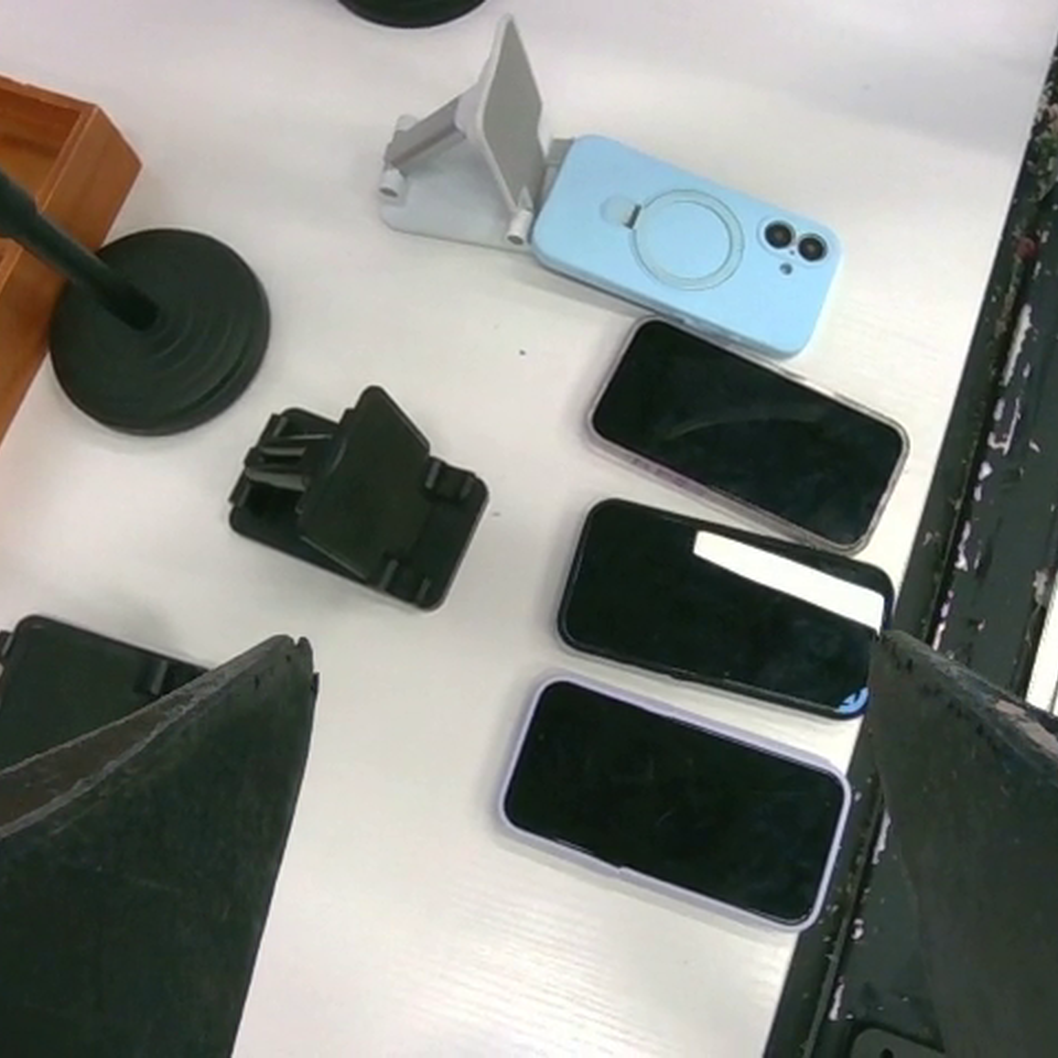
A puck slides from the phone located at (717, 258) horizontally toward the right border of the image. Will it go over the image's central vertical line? no
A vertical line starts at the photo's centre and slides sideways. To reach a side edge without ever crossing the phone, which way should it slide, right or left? left
